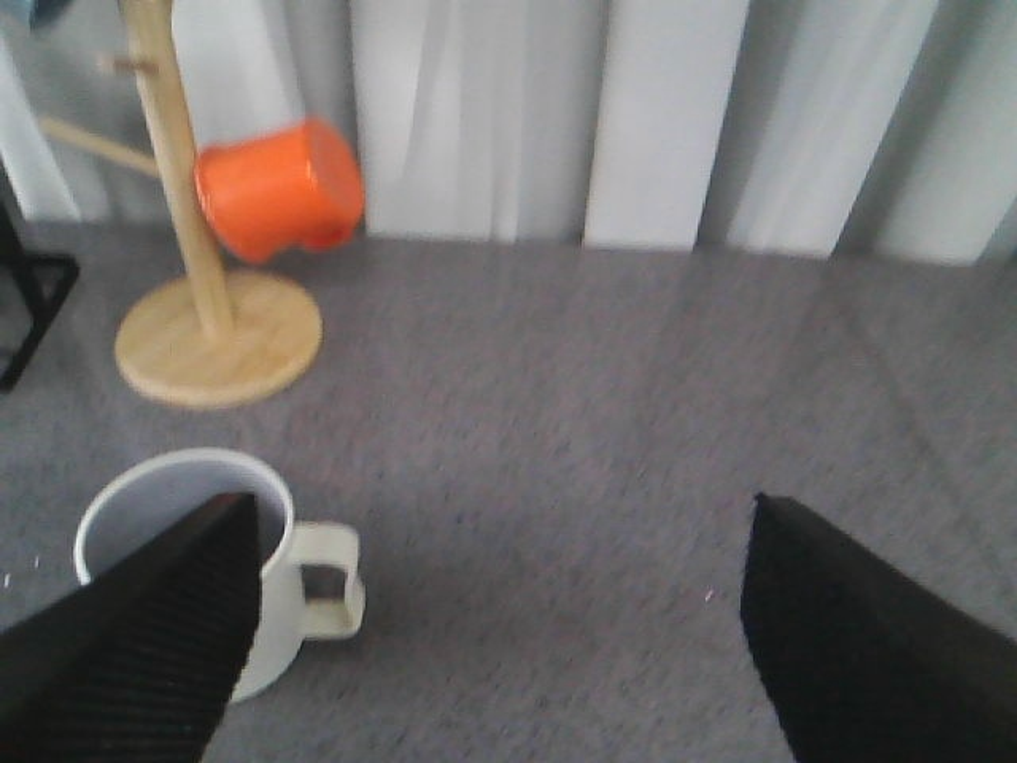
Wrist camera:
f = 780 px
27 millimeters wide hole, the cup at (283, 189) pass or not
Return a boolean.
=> false
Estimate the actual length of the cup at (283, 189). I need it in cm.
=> Approximately 9.4 centimeters.
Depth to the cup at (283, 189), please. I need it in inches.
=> That's 16.9 inches.
